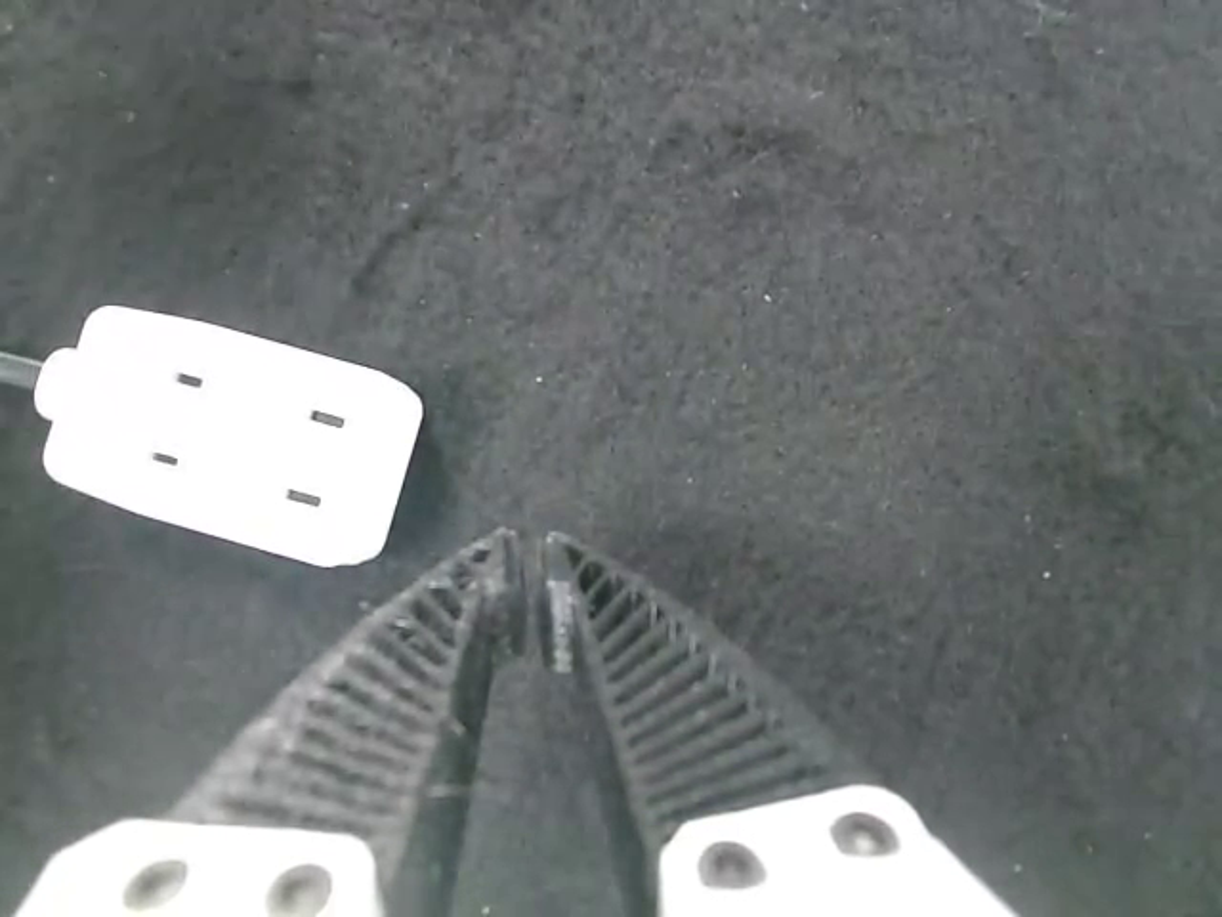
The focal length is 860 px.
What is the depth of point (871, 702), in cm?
14.8
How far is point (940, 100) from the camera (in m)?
0.159
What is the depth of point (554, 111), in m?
0.155
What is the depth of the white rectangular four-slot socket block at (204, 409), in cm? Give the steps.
Actual span ≈ 3.0 cm
Edge pixels: (172, 523), (227, 328)
Apparent span = √((227 − 172)² + (523 − 328)²) = 203 px
Distance from the camera = focal length × actual span ÷ apparent span = 860 × 3.0 ÷ 203 = 12.7 cm
